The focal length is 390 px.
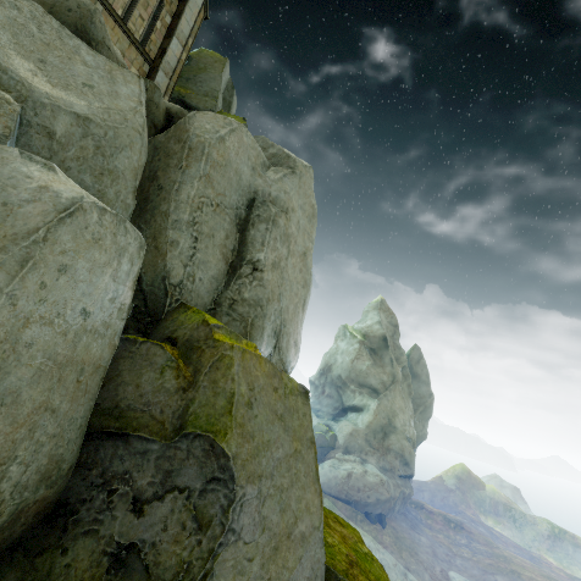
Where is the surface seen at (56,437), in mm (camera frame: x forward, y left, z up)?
(5901, 3511, -2195)

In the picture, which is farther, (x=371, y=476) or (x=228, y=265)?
(x=371, y=476)

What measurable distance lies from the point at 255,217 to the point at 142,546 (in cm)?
924

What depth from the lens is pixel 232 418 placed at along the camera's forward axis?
7605 mm

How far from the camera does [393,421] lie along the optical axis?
53078mm

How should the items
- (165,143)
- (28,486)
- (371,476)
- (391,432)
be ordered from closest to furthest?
(28,486)
(165,143)
(371,476)
(391,432)

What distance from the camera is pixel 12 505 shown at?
5.49m

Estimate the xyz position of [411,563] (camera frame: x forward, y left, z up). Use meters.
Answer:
(40.52, -12.12, -27.23)

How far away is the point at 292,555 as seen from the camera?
25.6ft

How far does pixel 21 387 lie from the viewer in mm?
5052

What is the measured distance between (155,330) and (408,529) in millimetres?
47232

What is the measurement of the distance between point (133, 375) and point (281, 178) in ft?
31.3

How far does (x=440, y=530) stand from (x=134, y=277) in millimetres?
57999

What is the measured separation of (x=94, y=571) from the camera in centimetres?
635

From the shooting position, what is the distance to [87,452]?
22.6 ft

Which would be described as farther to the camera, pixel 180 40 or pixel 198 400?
pixel 180 40

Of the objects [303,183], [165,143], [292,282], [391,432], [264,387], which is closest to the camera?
[264,387]

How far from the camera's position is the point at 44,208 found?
505 cm

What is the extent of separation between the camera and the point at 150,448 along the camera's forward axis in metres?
7.09

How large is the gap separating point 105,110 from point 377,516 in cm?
4781

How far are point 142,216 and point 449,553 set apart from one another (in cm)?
5114

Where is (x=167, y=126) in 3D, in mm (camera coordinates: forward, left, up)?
(12485, 4016, 5383)

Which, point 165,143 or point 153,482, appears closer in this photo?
point 153,482
